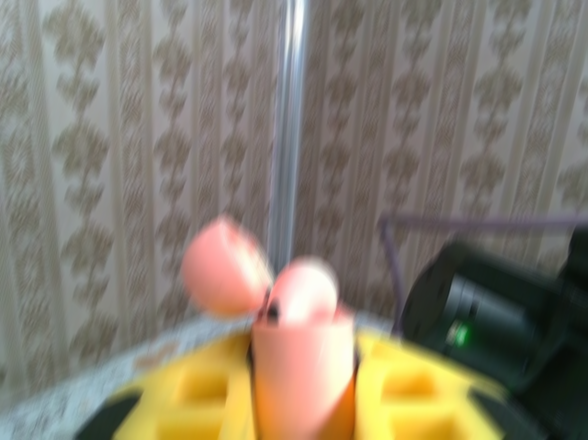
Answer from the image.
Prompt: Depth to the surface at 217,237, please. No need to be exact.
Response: 4 inches

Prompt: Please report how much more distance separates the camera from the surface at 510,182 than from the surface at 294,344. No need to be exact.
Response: 20 inches

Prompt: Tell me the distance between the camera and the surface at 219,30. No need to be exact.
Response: 24 inches

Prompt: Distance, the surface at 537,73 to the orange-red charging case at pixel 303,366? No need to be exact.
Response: 26 inches

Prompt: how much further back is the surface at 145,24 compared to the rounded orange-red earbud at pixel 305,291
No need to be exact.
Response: 16 inches

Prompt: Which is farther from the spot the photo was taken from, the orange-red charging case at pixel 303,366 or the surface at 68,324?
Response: The surface at 68,324

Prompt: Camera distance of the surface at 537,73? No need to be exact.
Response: 21 inches

